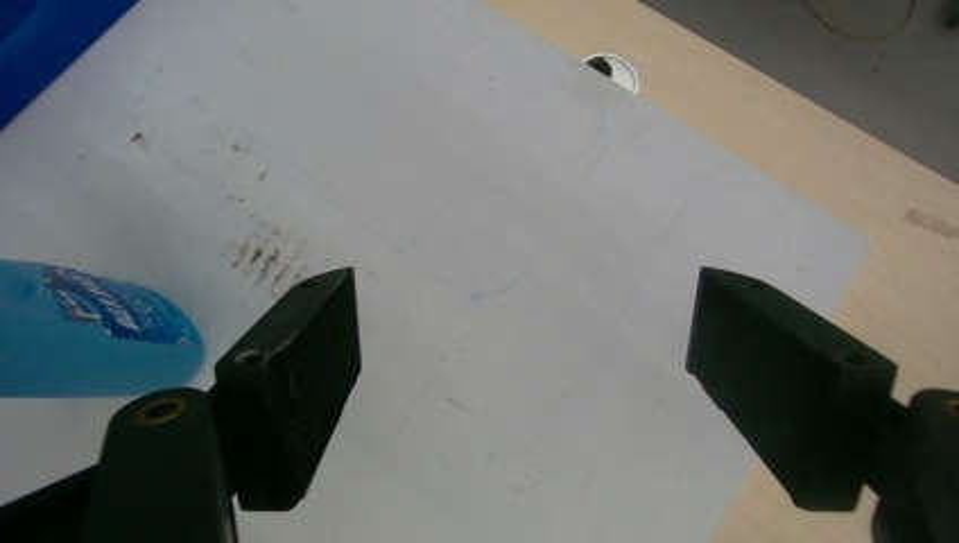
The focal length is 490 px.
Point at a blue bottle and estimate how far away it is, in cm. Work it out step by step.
Pixel: (98, 338)
Opposite edges: (101, 277), (101, 394)
Span in pixels = 394 − 277 = 117 px
True span ≈ 6.2 cm
Distance = focal length × true span / span in pixels = 490 × 6.2 / 117 = 26.0 cm
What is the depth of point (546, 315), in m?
0.341
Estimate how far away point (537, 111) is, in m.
0.374
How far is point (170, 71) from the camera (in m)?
0.381
